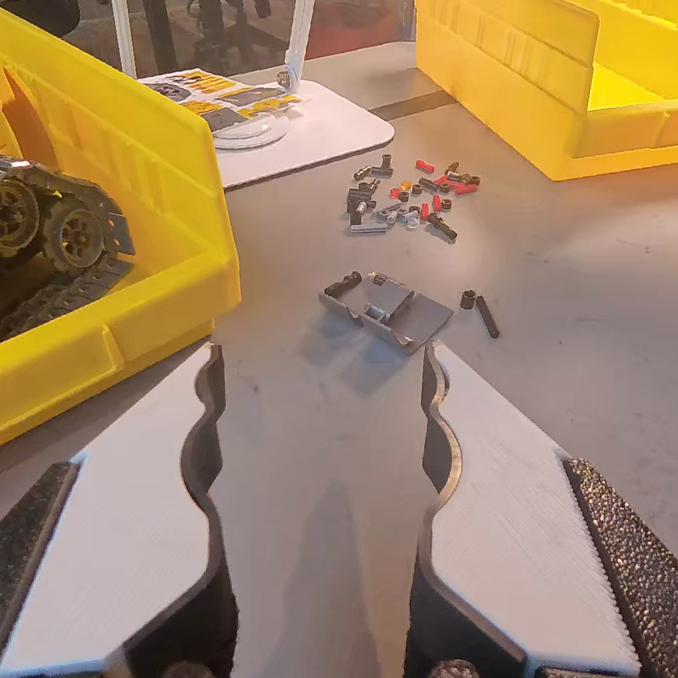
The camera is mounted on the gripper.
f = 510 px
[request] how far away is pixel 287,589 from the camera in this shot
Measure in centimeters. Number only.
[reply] 17.2
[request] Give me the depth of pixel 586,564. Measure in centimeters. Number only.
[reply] 7.1
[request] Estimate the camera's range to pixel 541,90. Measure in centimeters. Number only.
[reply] 38.5
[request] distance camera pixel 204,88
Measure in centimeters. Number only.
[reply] 52.9
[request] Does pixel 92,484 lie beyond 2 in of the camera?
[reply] yes
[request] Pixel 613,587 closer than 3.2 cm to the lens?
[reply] no
